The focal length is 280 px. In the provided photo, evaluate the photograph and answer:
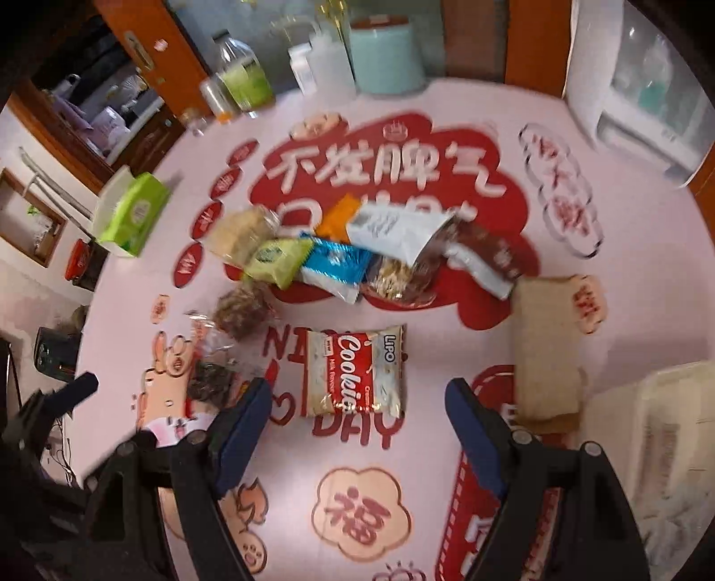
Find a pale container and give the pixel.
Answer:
[647,424]

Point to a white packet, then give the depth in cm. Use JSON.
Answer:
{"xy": [397, 233], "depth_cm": 18.5}

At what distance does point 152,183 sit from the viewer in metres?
0.322

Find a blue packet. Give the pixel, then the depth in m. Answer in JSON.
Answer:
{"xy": [339, 264], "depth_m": 0.224}

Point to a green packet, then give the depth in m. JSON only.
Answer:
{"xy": [277, 259], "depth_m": 0.225}

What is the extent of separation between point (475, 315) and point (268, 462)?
8.35 inches

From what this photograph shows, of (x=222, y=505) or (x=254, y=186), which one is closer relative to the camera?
(x=222, y=505)

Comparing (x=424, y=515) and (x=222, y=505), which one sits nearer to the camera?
(x=424, y=515)

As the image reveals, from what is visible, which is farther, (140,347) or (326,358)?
(140,347)

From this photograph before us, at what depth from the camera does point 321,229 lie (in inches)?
10.00

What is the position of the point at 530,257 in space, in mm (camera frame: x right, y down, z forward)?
(156, -46, 210)

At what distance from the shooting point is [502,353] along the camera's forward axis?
19.0 cm

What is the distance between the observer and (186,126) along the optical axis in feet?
1.365

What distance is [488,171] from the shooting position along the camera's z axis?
0.819 ft

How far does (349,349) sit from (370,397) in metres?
0.039

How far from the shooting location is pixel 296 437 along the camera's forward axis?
0.658ft

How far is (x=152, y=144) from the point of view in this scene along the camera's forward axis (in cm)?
90.2

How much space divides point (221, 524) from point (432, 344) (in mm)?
186

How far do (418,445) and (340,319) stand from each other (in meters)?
0.119

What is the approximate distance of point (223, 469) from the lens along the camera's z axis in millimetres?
67

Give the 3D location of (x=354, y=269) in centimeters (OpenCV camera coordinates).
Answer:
(-0.3, -3.1, 22.0)
